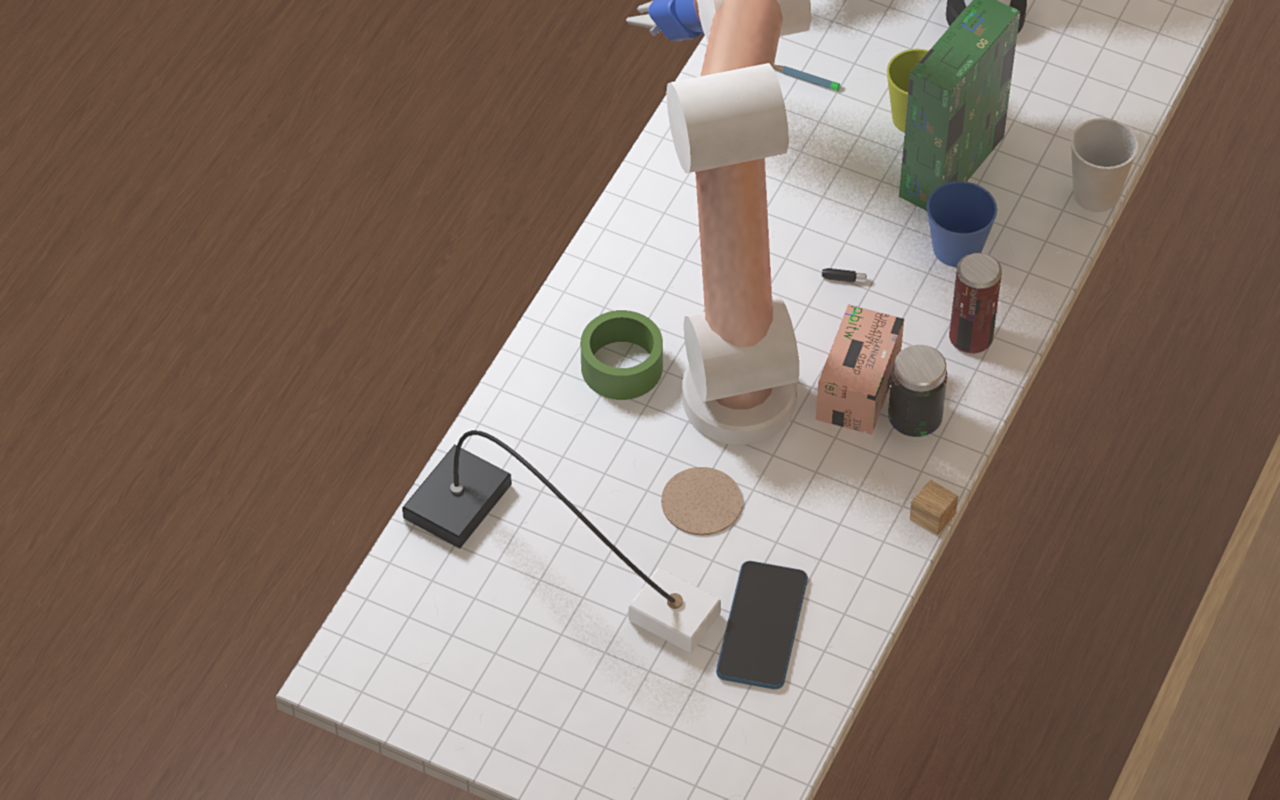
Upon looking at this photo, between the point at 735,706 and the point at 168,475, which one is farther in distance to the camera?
the point at 168,475

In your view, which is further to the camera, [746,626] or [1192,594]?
[1192,594]

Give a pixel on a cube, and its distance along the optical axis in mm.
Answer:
(933, 507), 3835 mm

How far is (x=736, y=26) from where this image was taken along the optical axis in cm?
375.5

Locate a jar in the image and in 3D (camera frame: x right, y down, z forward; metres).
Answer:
(917, 391), at (0.319, -0.010, 3.870)

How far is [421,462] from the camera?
16.677 feet

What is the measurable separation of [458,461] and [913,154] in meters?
0.693

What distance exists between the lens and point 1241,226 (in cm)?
535.5

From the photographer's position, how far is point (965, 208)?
161.39 inches

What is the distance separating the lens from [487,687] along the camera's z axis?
3.738 meters

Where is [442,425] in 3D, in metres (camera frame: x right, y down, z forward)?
(-0.301, 0.039, 5.124)

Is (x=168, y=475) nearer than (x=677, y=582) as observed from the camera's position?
No

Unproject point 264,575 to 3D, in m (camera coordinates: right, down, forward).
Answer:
(-0.554, 0.259, 4.962)

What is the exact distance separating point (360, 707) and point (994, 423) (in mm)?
824

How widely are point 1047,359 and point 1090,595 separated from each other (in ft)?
1.433

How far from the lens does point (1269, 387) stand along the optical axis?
16.942 ft

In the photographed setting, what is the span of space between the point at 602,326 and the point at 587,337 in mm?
30

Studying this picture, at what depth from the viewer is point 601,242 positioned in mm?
4118

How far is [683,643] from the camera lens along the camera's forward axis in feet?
12.318
